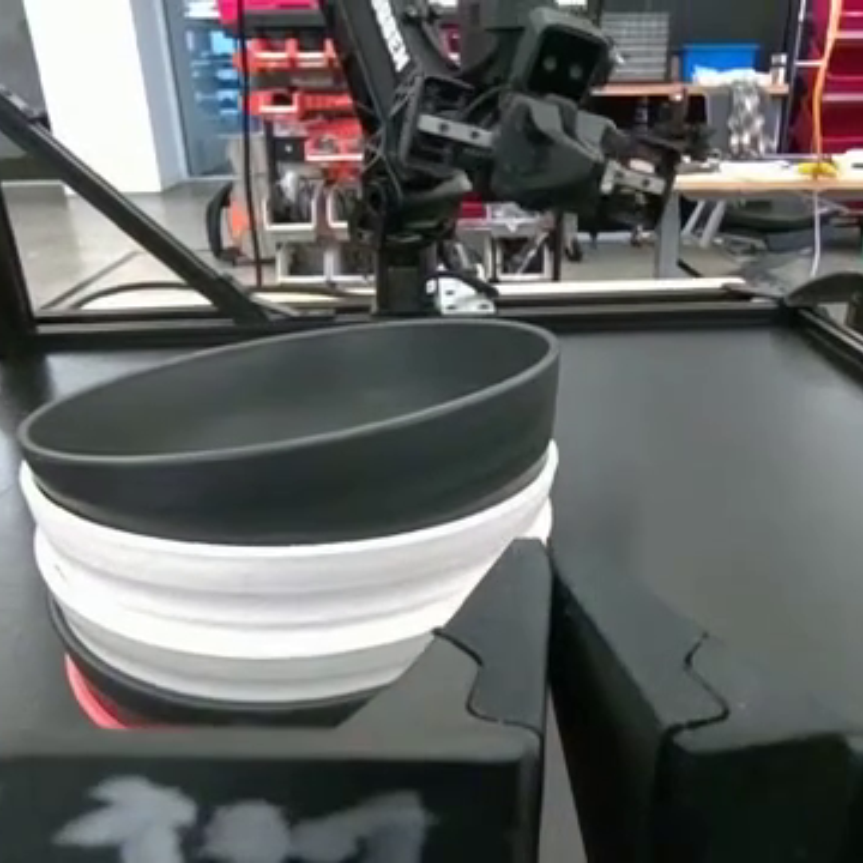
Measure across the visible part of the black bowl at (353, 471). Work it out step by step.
Physical size ≈ 12.7 cm
Edges: (26, 460), (552, 416)
Size in pixels = √((552 - 26)² + (460 - 416)²) = 528 px
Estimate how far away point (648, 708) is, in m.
0.062
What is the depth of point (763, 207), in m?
3.050
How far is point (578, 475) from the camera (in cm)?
45.4
